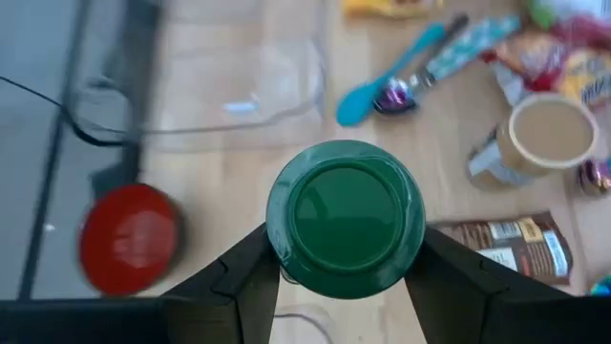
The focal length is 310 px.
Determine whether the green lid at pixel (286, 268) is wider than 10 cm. No
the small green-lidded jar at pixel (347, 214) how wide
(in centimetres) 4.4 cm
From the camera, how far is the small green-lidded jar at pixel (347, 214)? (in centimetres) 8.3 cm
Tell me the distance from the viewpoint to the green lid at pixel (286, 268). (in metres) 0.083 m
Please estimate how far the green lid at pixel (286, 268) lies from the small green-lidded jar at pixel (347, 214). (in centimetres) 2.2 cm
